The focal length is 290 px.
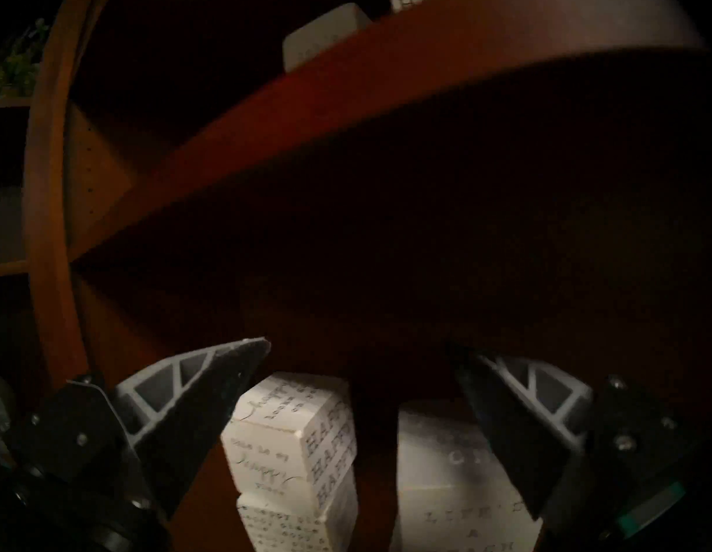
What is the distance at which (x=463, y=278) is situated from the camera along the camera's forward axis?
1.042ft

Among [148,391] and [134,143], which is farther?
[134,143]

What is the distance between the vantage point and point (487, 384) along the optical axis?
8.1cm

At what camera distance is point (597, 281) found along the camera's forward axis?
24.3cm

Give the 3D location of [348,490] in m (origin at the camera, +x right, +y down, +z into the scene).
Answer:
(-0.006, 0.190, 0.234)

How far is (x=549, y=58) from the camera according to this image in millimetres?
31

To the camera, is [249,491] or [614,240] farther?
[614,240]

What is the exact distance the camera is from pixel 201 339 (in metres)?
0.50

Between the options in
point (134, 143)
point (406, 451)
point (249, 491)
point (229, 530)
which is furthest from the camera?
point (134, 143)

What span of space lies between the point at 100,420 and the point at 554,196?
13.29 inches

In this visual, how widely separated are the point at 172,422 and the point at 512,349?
1.057ft

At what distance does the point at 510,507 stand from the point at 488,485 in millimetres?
22

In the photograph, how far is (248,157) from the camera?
0.07m

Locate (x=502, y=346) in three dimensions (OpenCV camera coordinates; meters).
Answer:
(0.162, 0.079, 0.303)

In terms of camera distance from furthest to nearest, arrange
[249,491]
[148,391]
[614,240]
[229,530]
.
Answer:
[229,530], [614,240], [249,491], [148,391]

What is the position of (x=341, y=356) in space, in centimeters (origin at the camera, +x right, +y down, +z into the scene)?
(-2.2, 12.4, 43.7)

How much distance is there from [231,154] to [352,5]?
21.7 cm

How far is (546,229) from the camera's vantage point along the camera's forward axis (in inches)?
10.34

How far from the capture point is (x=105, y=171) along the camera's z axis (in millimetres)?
362

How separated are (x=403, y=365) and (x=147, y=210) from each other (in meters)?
0.34

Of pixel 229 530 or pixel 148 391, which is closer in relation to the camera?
pixel 148 391

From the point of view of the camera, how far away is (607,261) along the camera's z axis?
23.5cm

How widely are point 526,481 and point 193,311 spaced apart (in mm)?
539
